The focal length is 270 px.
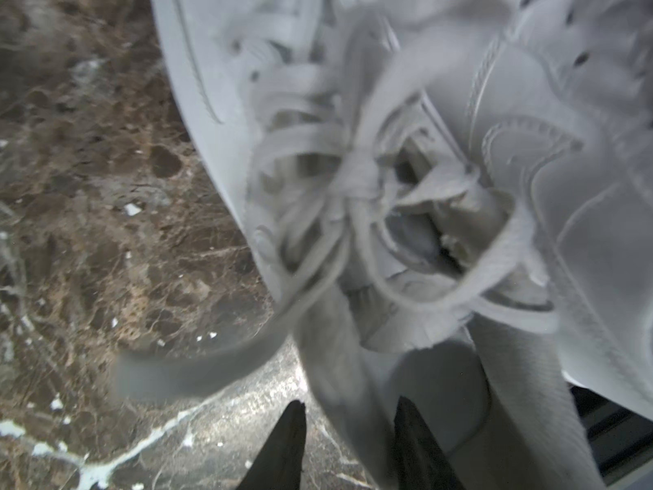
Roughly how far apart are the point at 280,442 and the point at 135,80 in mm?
180

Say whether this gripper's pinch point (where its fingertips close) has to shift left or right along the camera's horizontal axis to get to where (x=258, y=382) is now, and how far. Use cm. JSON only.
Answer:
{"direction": "left", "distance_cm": 5.0}

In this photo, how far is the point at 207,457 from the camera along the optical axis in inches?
6.88

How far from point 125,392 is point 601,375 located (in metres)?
0.235

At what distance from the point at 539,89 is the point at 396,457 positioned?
118 millimetres

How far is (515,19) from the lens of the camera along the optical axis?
84mm

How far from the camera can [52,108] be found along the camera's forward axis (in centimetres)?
15.8

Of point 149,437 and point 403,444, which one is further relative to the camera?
point 149,437

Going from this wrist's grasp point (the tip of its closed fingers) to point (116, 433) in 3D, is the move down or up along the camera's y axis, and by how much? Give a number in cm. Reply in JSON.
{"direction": "down", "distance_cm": 5.2}

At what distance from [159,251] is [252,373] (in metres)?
0.086

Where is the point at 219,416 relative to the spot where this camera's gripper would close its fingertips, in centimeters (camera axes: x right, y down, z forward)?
(-7.4, 4.6, 8.0)

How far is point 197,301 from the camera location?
0.168 m

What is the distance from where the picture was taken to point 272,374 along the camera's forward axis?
0.563 feet

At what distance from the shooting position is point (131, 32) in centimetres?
15.6

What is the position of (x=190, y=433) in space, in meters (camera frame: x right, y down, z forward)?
(-0.083, 0.108, 0.173)

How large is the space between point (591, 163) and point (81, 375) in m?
0.257

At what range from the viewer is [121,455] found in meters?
0.173

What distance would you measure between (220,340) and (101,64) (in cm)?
15.3

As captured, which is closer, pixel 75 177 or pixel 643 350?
pixel 643 350

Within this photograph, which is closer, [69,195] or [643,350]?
[643,350]

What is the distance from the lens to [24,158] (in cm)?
16.0

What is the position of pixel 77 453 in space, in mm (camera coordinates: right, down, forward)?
(-148, 116, 173)

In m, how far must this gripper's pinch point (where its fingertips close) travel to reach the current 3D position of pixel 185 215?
0.132

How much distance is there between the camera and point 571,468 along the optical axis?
0.067 m

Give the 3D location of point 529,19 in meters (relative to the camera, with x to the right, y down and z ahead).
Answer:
(0.063, -0.065, 0.082)
